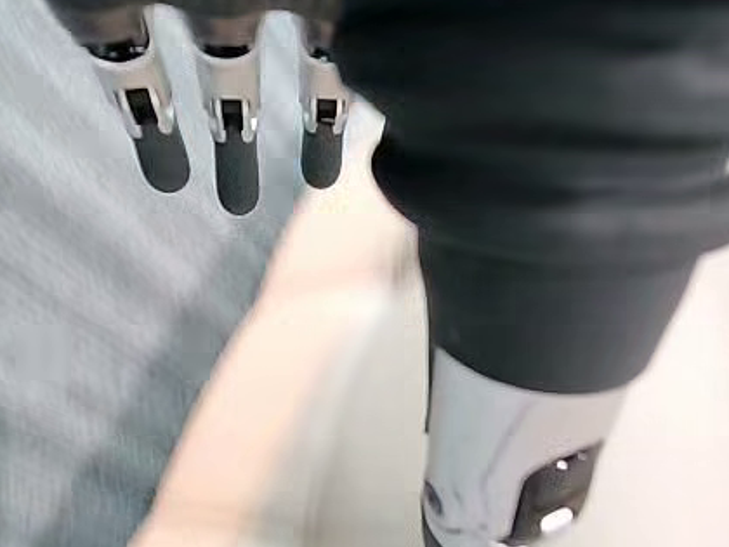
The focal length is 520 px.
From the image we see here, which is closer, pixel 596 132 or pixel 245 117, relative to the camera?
pixel 596 132

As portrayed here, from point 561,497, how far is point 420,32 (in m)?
0.068

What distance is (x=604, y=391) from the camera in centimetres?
6.9

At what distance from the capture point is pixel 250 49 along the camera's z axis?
5.29 inches

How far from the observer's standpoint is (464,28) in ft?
0.172

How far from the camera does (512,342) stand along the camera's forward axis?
0.066 meters

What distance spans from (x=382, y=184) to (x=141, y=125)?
106 millimetres

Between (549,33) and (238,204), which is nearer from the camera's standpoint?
(549,33)

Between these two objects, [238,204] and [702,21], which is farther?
[238,204]

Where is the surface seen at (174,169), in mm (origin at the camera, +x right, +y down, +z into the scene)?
(-60, -33, 162)

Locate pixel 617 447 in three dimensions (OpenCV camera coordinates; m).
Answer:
(0.095, 0.066, 0.207)

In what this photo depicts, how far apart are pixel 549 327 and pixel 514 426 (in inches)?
0.66

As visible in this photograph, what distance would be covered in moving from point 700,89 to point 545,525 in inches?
2.58

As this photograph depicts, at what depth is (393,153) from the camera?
64 millimetres

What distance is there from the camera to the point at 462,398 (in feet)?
0.244

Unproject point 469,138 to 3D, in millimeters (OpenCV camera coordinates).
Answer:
(10, -14, 56)

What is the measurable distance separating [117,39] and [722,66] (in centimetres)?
10.3

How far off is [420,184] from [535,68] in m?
0.016

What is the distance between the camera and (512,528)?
0.281ft

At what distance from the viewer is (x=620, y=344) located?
0.065 m

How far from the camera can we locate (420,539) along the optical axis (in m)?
0.197
